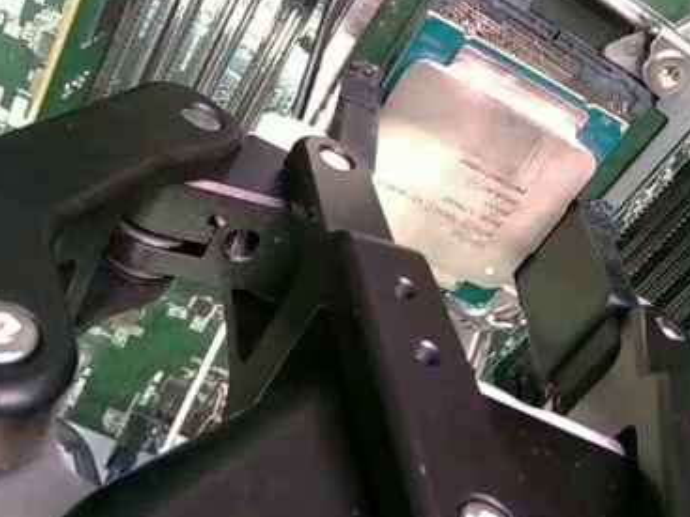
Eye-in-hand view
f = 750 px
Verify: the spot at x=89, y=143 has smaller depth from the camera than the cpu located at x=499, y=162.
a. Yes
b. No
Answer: a. Yes
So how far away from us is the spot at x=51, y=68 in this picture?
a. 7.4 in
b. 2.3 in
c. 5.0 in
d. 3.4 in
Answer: c. 5.0 in
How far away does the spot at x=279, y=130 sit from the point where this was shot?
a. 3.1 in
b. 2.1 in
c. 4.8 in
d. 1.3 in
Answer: c. 4.8 in
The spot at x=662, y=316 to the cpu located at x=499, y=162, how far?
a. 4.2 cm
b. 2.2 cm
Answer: a. 4.2 cm
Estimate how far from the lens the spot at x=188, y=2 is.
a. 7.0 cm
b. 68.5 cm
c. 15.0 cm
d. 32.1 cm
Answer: c. 15.0 cm
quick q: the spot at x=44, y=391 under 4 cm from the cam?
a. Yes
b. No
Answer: b. No
